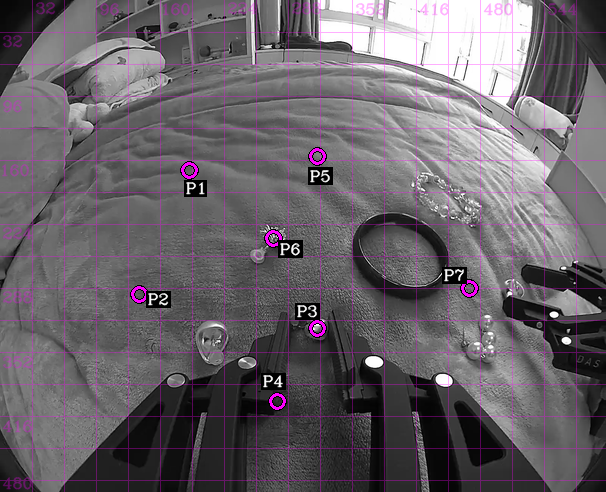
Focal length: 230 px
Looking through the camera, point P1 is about 9.8in away.
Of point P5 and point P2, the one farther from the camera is point P5.
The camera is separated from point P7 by 5.5in.
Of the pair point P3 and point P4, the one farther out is point P3.
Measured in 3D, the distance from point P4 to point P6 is 4.2in.
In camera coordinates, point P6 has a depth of 6.1in.
